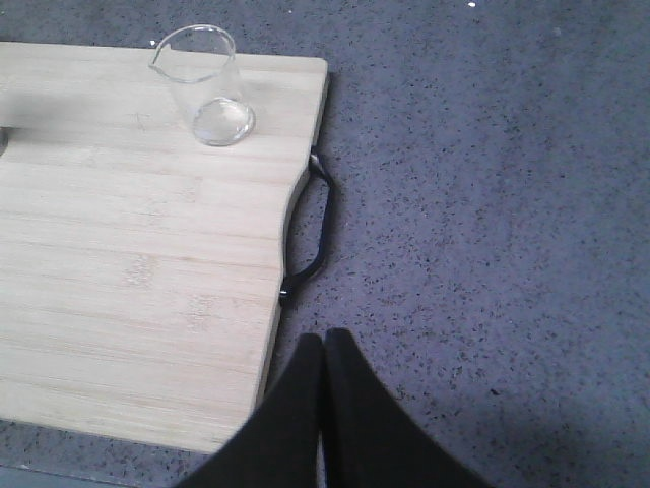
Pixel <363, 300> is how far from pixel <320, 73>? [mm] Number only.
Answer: 174
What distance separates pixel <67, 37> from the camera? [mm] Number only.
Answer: 435
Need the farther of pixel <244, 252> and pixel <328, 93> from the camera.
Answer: pixel <328, 93>
